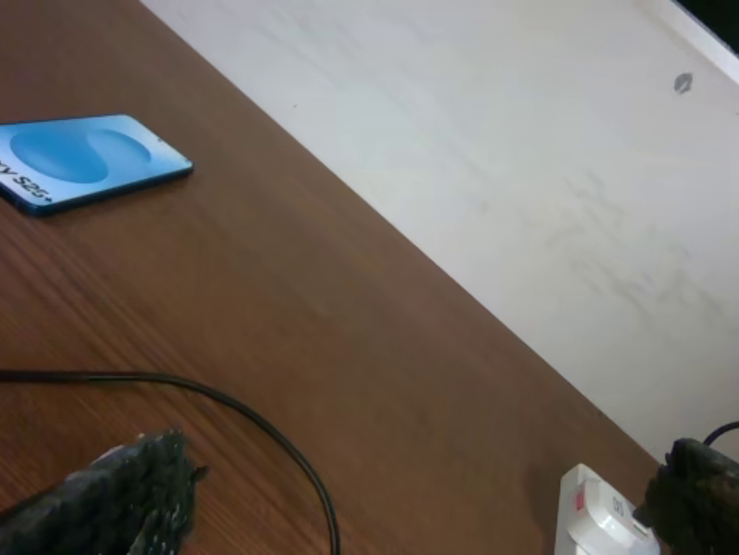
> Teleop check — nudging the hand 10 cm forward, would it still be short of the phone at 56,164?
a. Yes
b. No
a
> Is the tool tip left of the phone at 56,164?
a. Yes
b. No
b
